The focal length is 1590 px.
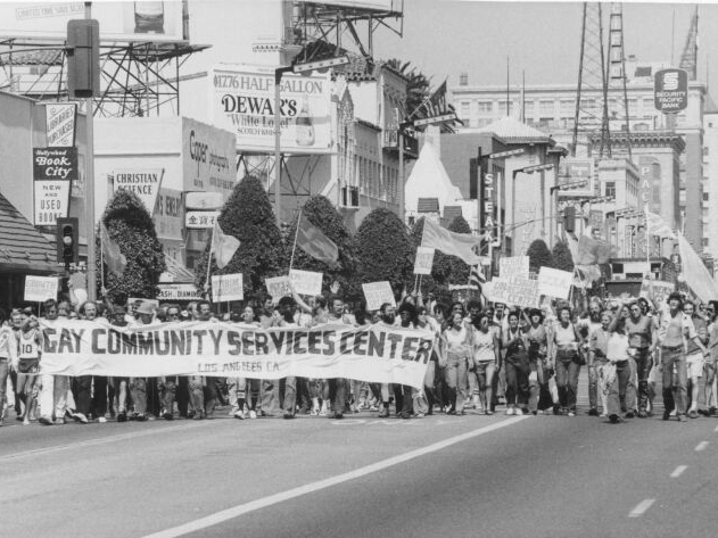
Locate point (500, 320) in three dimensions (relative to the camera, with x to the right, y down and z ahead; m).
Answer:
(2.68, 0.97, 30.35)

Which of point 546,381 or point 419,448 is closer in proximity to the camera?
point 419,448

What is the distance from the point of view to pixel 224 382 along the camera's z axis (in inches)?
1115

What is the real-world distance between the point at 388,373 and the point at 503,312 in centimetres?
719

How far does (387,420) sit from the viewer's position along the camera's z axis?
23.6 metres

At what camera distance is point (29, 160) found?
1634 inches

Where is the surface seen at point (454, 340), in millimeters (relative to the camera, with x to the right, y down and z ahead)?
(1477, 1108, 24642)

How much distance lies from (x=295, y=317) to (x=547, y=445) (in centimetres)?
756

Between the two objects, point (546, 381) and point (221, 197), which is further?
point (221, 197)

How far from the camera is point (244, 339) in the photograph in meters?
24.4

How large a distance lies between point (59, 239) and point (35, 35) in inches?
1010

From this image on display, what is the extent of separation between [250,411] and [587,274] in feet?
142

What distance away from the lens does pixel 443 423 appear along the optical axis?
22839mm

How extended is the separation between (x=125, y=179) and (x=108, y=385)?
2781cm

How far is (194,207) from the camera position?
5322cm

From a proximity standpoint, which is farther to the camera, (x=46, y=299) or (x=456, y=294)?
(x=456, y=294)

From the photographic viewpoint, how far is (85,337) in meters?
23.9

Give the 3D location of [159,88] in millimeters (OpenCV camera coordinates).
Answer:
(-8579, -7796, 68475)

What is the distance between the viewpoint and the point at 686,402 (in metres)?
24.0

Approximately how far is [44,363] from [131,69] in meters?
47.1

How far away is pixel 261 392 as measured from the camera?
2455 cm

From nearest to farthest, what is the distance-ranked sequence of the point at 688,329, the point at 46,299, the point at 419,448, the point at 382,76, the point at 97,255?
the point at 419,448 → the point at 688,329 → the point at 46,299 → the point at 97,255 → the point at 382,76

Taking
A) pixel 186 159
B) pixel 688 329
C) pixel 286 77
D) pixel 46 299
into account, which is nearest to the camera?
pixel 688 329
